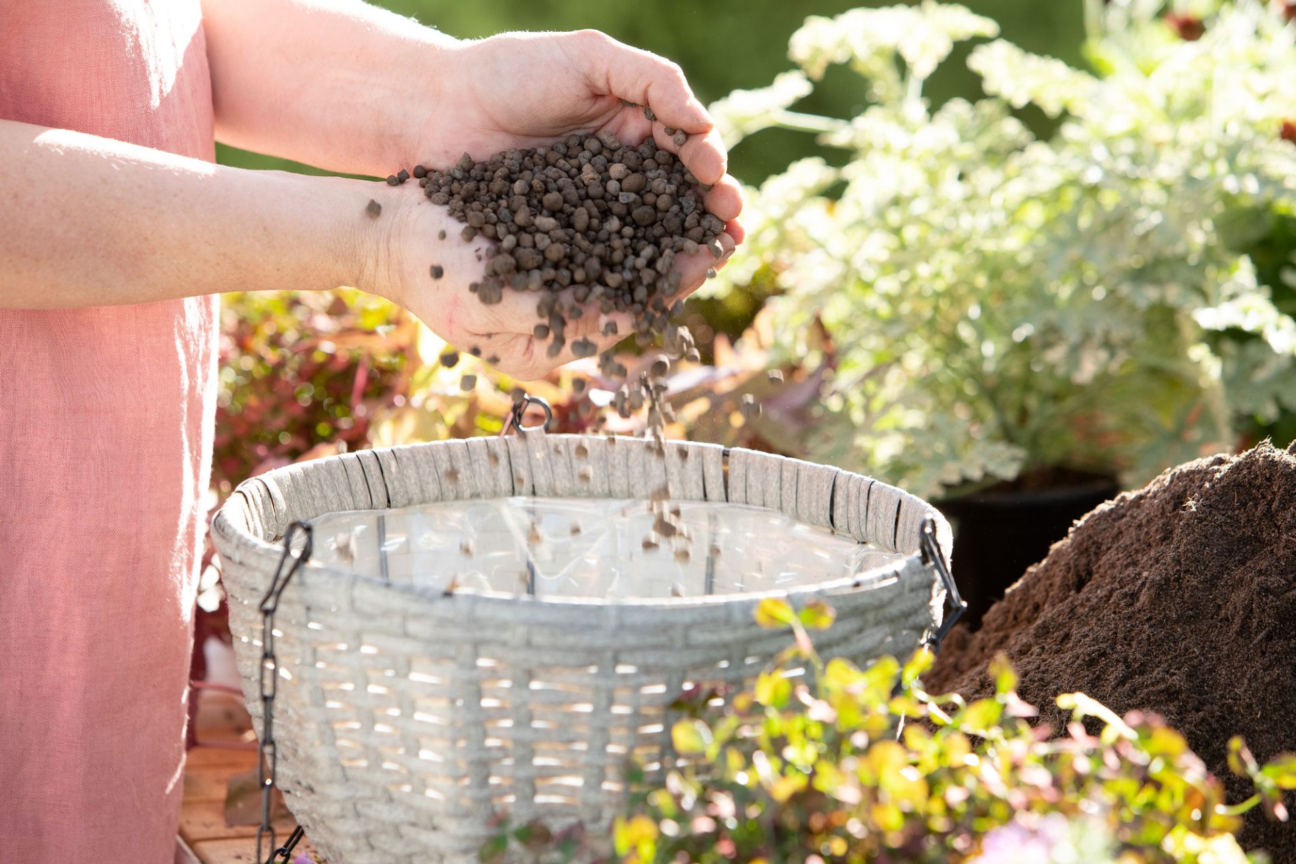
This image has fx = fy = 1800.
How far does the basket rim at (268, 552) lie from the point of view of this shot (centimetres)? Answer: The basket rim at (268, 552) appears at a camera distance of 72.3 cm.
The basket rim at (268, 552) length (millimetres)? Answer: The overall length of the basket rim at (268, 552) works out to 300 mm.
